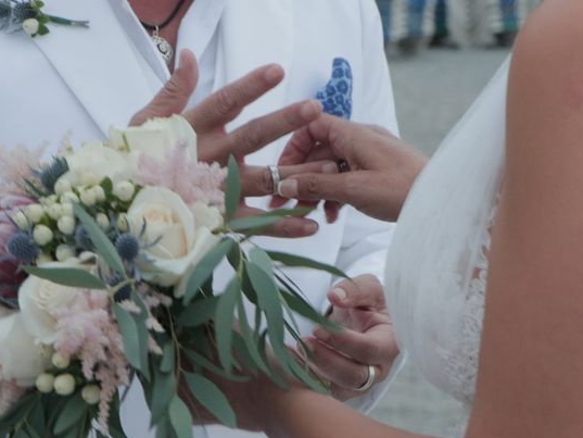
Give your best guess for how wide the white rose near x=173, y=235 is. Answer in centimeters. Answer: 6.2
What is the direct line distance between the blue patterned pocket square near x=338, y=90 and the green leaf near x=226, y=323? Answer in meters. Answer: 0.575
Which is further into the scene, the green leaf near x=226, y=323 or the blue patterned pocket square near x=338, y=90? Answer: blue patterned pocket square
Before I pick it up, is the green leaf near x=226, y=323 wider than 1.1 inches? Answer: no
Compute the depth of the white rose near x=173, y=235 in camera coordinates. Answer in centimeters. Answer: 132.5
